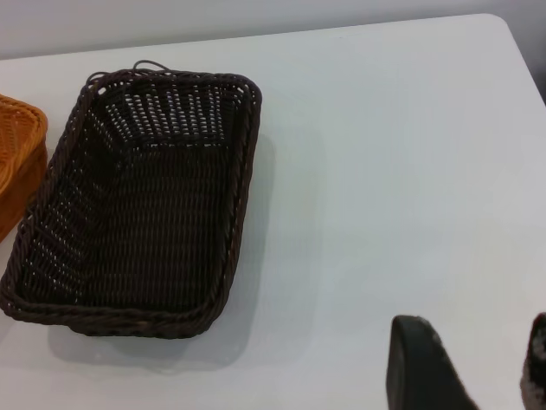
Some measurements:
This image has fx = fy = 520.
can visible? No
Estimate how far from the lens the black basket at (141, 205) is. 58.4cm
